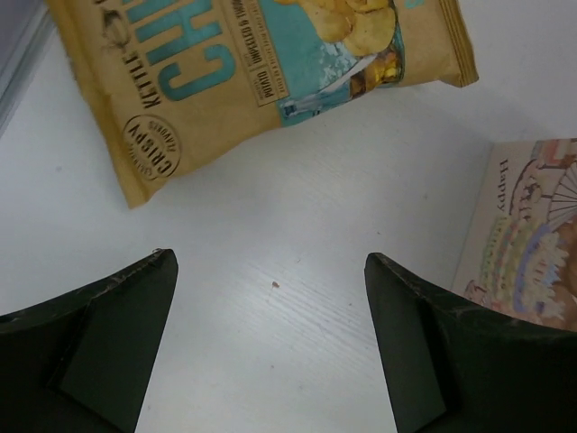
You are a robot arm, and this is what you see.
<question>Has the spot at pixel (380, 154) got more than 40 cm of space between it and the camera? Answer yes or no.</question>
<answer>no</answer>
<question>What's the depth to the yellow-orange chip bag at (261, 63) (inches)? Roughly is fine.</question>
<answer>I'd estimate 9 in.</answer>
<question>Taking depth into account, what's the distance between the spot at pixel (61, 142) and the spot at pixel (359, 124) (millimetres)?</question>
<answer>Approximately 241 mm.</answer>
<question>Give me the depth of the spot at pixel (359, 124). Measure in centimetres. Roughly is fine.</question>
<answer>30 cm, roughly.</answer>
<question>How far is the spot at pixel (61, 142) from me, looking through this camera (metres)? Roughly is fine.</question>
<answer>Its depth is about 0.28 m.</answer>
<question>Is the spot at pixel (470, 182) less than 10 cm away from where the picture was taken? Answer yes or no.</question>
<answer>no</answer>
